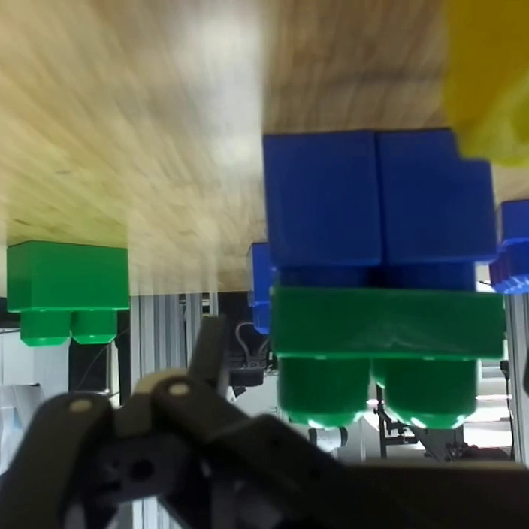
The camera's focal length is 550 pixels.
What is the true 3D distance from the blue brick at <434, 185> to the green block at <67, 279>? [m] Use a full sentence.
The real-world distance between the blue brick at <434, 185> and the green block at <67, 279> is approximately 0.232 m.
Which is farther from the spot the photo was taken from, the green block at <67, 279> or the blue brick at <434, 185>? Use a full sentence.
From the camera's viewpoint, the farther of the green block at <67, 279> and the blue brick at <434, 185> is the green block.
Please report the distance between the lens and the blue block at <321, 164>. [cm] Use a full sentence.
The distance between the lens and the blue block at <321, 164> is 14.6 cm.
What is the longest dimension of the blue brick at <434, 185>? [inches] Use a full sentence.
A ruler laid along the blue brick at <434, 185> would read about 1.6 in.
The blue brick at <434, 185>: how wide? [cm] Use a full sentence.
From the image, the width of the blue brick at <434, 185> is estimated at 2.8 cm.
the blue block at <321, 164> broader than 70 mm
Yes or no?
No
